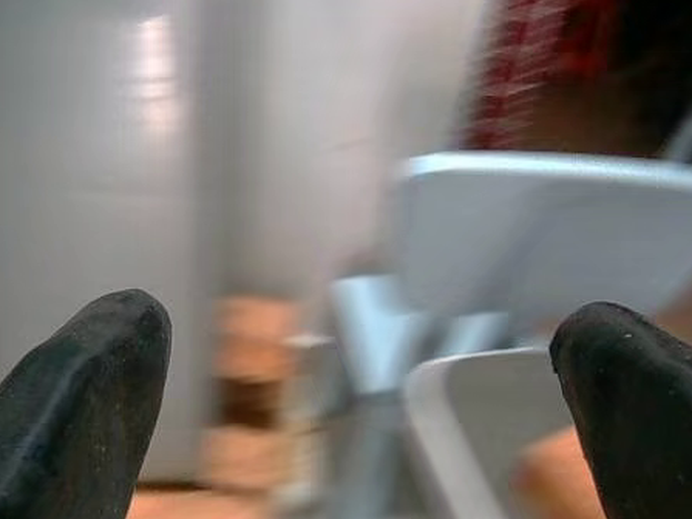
Of pixel [419, 334] and pixel [110, 215], the one farther from the camera is pixel [419, 334].
Of pixel [244, 508] and pixel [280, 170], the lower depth value goes to pixel [244, 508].
In the comparison between pixel [382, 433] and pixel [349, 281], the closer to the camera is pixel [382, 433].
Pixel [271, 16] appears at a camera distance of 0.854 m.
A string stretched from pixel [271, 16] to pixel [280, 170] would measure 0.222 m.
